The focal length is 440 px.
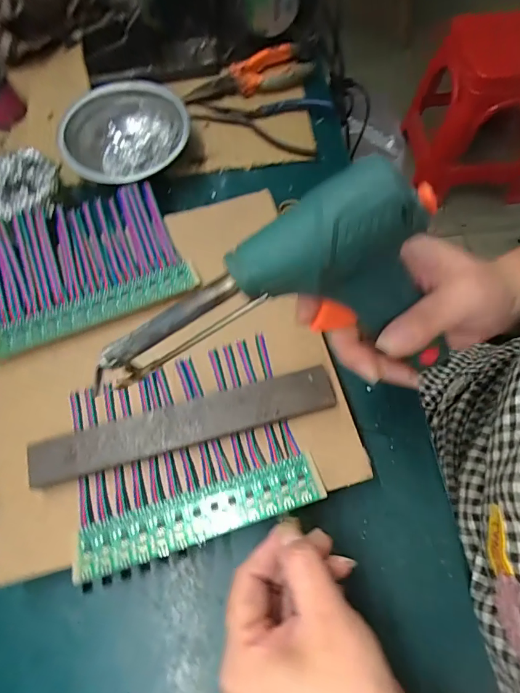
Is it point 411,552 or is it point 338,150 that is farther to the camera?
point 338,150

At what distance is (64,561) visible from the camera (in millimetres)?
281

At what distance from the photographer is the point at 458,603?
0.957ft

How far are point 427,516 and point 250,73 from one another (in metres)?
0.474

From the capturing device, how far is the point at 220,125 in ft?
1.538

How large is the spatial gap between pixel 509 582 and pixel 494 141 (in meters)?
1.369

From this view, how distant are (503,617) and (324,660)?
0.107 m

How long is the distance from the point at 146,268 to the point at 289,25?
33.3 centimetres

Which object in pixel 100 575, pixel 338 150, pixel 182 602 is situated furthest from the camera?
pixel 338 150

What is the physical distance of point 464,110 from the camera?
1.138 m

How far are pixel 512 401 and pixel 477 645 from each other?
163 mm

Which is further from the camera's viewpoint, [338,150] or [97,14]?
[97,14]

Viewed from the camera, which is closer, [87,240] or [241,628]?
[241,628]

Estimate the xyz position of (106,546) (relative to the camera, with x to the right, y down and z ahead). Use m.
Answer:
(-0.098, 0.128, 0.279)

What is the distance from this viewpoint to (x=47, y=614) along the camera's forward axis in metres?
0.301

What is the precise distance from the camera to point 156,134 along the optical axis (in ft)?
1.506

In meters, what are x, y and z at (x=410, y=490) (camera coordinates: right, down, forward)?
(0.113, 0.108, 0.326)

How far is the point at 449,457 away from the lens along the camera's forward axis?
0.363 meters

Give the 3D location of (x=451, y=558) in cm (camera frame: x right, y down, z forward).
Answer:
(13.4, 14.9, 30.6)

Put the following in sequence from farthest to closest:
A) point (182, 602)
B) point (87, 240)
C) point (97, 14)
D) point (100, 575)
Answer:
point (97, 14)
point (87, 240)
point (182, 602)
point (100, 575)

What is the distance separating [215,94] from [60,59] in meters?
0.201

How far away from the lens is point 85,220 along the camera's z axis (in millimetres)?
389

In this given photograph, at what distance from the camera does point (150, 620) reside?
29.6 centimetres
